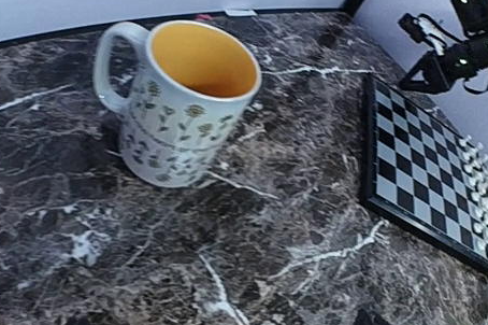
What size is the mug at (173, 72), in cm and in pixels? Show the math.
Physical size ≈ 13.1 cm
Opposite edges: (120, 154), (205, 23)
Size in pixels = √((205 − 120)² + (154 − 23)²) = 156 px
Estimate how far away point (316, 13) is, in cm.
69.4
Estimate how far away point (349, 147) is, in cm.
45.9
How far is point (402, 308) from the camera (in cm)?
33.2
